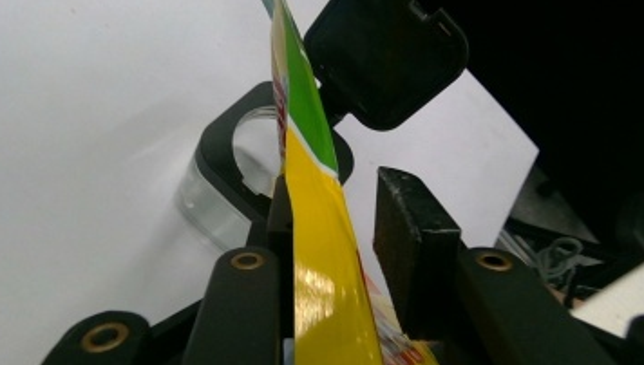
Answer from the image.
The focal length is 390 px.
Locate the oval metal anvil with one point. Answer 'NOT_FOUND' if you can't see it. NOT_FOUND
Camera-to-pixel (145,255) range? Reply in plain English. Along the camera's viewing axis, pixel (145,255) is 23.5 cm out.
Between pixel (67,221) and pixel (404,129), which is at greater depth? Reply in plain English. For pixel (67,221) versus pixel (404,129), the deeper object is pixel (404,129).
